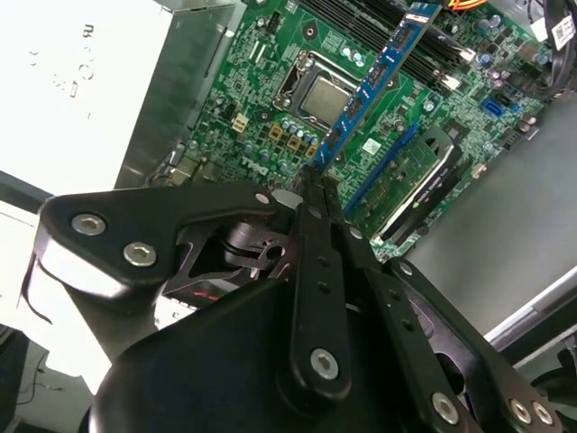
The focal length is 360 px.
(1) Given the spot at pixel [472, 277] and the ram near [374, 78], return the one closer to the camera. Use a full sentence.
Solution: Comparing how far the spot at pixel [472, 277] and the ram near [374, 78] are from the camera, the nearer is the ram near [374, 78].
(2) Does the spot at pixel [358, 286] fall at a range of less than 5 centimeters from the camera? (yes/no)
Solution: No.
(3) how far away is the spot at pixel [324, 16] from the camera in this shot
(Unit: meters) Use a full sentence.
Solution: The distance between the lens and the spot at pixel [324, 16] is 0.261 meters.
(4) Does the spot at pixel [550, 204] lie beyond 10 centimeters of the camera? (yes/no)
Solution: Yes.
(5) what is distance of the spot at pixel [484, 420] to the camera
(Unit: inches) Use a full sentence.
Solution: In camera coordinates, the spot at pixel [484, 420] has a depth of 3.3 inches.
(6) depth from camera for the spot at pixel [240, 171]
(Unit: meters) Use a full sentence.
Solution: Measured from the camera, the spot at pixel [240, 171] is 0.335 meters away.
